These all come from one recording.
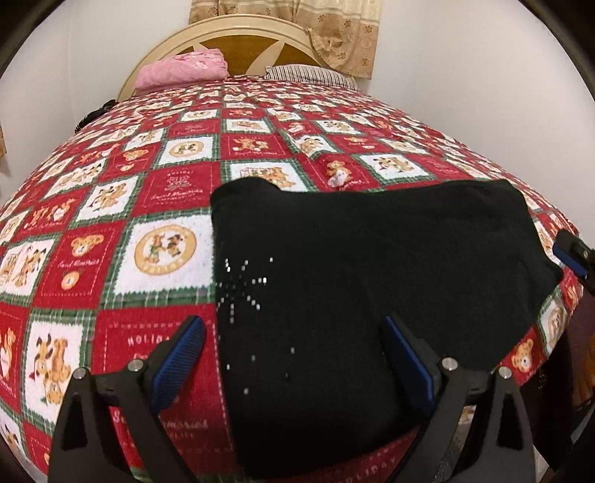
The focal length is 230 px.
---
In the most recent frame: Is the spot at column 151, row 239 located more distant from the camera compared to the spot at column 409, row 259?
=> yes
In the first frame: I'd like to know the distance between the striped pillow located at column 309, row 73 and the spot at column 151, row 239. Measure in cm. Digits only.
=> 150.2
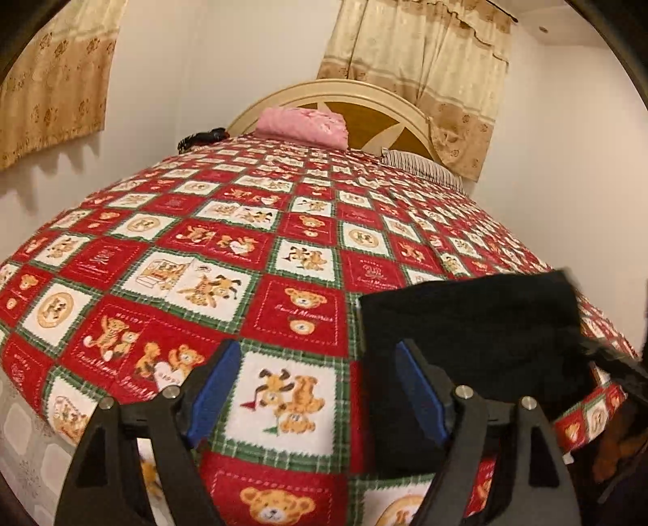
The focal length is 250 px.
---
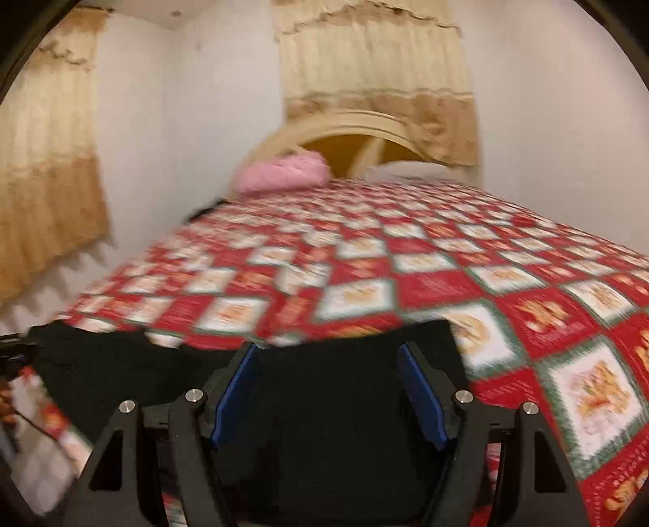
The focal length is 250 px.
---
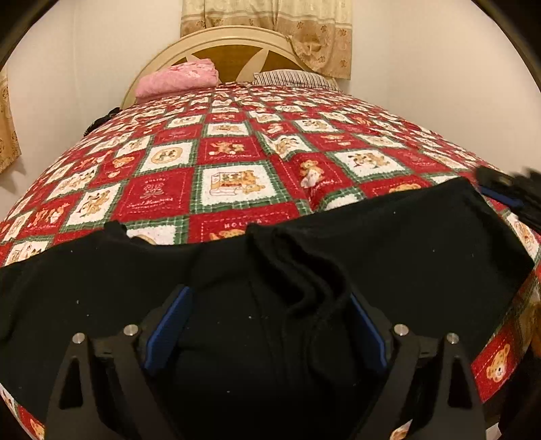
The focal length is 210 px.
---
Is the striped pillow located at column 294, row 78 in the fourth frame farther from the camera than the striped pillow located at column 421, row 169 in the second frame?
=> no
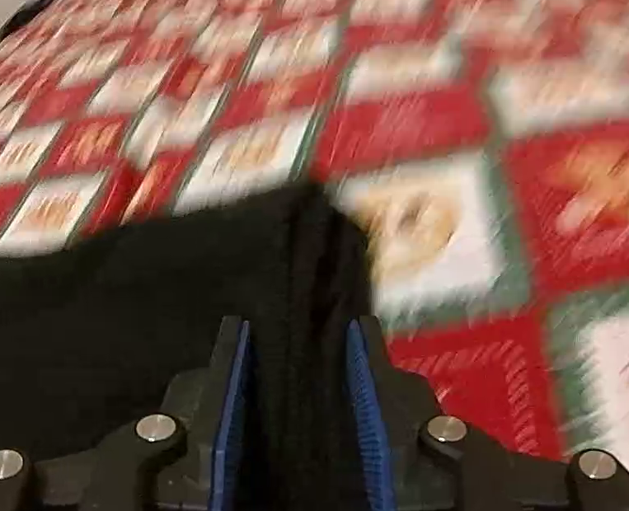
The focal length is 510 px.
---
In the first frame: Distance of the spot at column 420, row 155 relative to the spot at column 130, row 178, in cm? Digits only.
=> 42.0
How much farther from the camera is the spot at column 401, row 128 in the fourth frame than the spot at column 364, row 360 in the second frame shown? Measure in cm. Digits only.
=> 28.5
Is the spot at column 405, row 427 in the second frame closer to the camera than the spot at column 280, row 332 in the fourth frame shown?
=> no
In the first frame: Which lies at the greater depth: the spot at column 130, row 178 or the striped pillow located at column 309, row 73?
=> striped pillow located at column 309, row 73
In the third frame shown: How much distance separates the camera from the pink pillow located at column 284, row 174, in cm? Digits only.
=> 137.7
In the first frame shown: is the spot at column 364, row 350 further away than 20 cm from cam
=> no
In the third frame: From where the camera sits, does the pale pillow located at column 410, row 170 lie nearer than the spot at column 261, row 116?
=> yes
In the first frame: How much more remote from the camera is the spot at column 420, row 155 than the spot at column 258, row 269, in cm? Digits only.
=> 19.4
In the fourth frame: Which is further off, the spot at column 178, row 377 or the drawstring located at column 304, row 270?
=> drawstring located at column 304, row 270
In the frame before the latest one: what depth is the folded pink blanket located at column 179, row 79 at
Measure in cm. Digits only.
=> 95.5
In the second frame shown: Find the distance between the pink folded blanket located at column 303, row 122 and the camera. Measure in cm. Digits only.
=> 123.0
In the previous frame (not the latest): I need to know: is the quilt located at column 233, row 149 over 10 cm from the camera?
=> yes
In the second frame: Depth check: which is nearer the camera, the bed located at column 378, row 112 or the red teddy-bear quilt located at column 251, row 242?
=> red teddy-bear quilt
